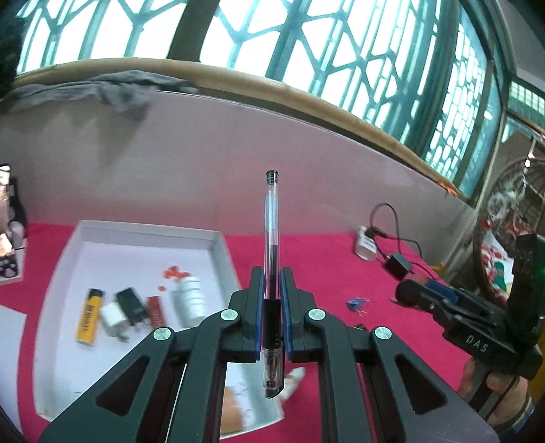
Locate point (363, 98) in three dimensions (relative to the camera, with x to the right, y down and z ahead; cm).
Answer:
(33.7, -45.2, 65.6)

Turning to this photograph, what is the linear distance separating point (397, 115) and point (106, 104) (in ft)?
3.236

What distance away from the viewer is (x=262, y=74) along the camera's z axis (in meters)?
0.463

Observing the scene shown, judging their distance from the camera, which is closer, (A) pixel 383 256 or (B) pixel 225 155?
(B) pixel 225 155

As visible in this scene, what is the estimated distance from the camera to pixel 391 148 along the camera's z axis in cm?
55.9

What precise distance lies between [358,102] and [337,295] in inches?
26.21

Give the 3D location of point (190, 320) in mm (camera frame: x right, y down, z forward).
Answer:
(-100, 121, 231)

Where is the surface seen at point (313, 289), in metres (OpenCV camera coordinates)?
(0.076, 0.124, 0.377)

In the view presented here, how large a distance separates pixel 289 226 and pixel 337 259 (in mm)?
135

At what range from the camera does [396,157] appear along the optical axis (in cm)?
59.4

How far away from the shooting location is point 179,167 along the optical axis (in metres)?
0.322

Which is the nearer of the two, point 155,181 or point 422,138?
point 155,181

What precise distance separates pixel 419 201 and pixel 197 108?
0.841 metres

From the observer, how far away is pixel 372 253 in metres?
0.510

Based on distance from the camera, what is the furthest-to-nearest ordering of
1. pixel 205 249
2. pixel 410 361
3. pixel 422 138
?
pixel 422 138 > pixel 205 249 > pixel 410 361

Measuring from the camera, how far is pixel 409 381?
4.7 centimetres

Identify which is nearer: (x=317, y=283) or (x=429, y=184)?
(x=317, y=283)

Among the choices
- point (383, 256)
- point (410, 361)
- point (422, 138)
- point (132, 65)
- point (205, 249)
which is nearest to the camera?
point (410, 361)

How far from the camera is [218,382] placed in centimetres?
5.0

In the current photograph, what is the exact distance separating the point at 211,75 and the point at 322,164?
0.277m

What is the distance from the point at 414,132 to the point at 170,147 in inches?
36.03

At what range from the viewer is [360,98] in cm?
65.1

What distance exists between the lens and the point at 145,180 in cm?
30.7
